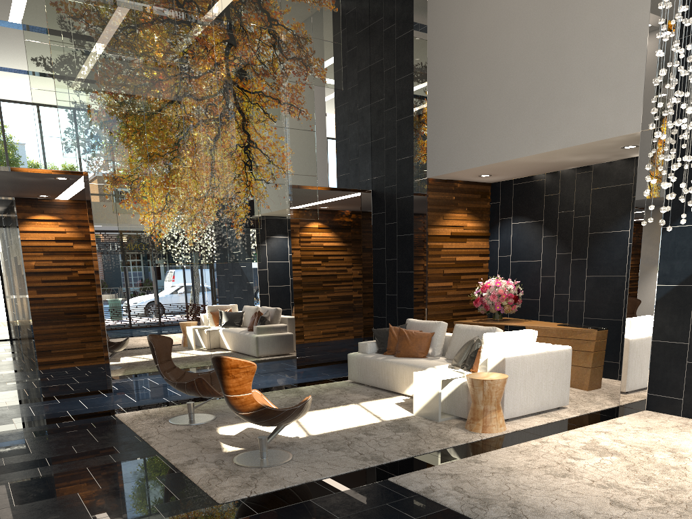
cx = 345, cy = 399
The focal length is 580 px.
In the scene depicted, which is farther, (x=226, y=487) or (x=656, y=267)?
(x=656, y=267)

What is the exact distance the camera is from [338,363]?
32.1 feet

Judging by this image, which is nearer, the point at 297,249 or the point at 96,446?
the point at 96,446

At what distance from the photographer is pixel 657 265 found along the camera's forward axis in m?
5.83

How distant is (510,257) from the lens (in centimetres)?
897

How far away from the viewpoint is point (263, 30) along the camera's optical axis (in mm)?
7207

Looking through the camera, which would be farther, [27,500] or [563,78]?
[563,78]

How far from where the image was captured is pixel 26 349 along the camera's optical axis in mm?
11527

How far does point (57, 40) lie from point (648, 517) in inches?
277

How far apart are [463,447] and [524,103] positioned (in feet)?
14.6

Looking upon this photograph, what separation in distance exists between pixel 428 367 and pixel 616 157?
3596 millimetres

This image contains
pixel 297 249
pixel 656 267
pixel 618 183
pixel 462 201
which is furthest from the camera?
pixel 297 249

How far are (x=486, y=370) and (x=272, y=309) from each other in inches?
160

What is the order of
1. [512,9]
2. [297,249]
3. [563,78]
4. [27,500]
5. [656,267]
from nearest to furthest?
1. [27,500]
2. [656,267]
3. [563,78]
4. [512,9]
5. [297,249]

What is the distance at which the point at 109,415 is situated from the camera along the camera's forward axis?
21.6 feet

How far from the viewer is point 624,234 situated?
740cm

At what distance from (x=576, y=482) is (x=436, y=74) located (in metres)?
6.35

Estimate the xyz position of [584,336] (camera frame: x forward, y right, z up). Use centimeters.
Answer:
(719, 295, 78)

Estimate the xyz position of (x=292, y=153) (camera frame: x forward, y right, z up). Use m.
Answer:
(7.69, -0.70, 3.25)

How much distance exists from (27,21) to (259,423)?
5.73m

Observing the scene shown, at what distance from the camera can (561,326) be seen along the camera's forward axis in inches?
297

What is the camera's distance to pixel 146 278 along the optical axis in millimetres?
7827

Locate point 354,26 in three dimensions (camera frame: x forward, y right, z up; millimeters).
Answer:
(8877, 129, 5679)
